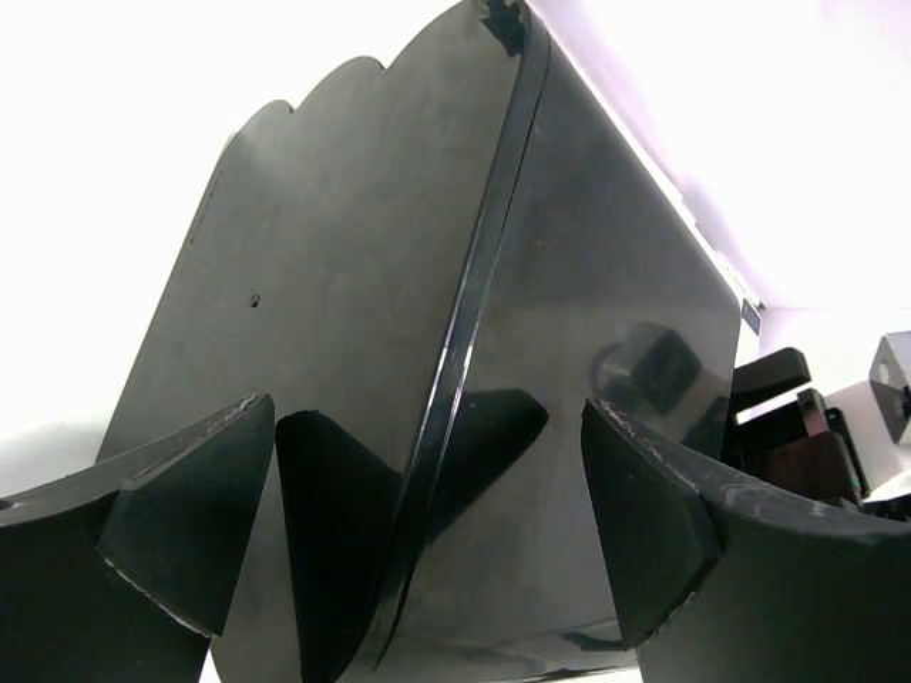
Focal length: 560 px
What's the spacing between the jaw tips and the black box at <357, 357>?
~1.1 inches
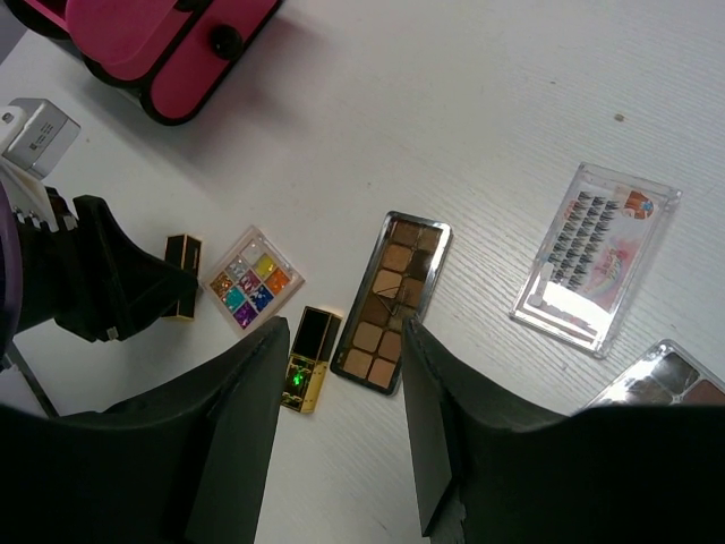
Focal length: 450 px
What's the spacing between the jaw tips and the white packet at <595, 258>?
~8.5 inches
